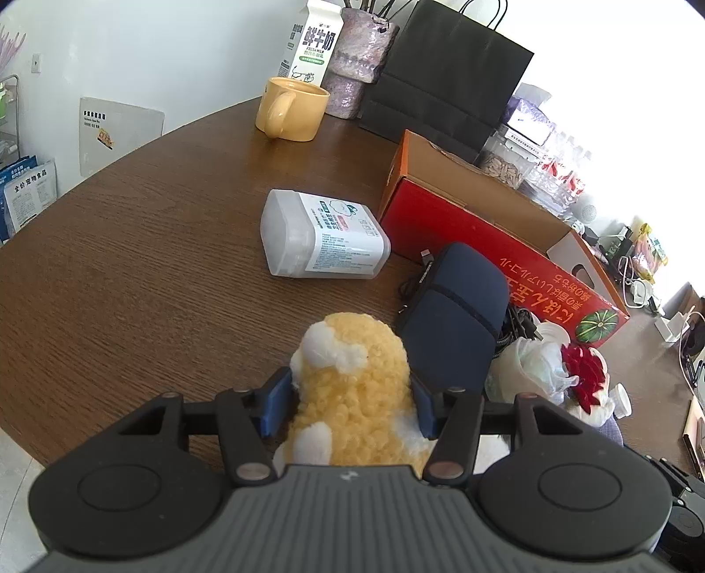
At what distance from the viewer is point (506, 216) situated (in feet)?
1.578

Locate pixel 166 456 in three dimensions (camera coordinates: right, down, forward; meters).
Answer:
(-0.040, 0.035, 0.057)

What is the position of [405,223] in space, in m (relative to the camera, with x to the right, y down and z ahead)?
(0.049, -0.062, 0.286)

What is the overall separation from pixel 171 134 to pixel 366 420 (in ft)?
1.341

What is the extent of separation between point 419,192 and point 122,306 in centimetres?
23.8

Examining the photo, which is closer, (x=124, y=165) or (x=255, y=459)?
(x=255, y=459)

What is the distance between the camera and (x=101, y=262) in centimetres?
18.0

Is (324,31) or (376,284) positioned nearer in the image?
(376,284)

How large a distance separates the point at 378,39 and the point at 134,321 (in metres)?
0.639

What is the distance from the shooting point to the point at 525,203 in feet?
1.512

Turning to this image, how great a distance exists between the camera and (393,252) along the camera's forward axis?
310mm

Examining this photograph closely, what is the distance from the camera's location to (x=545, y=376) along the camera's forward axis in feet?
0.596

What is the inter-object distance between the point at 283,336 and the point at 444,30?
2.127 ft

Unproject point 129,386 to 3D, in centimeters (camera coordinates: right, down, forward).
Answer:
(-11.4, 4.8, 13.8)

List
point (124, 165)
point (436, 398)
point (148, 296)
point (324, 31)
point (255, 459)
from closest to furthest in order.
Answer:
point (255, 459) → point (436, 398) → point (148, 296) → point (124, 165) → point (324, 31)

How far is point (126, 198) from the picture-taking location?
0.231 meters

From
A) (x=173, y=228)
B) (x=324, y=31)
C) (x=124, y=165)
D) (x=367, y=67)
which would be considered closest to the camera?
(x=173, y=228)

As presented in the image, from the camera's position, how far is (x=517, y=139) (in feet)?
1.784

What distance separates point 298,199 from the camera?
9.06 inches

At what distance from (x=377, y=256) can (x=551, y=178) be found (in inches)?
26.99

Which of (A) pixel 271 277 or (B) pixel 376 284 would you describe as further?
(B) pixel 376 284

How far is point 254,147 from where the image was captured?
379mm

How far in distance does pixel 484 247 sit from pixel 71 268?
1.101ft
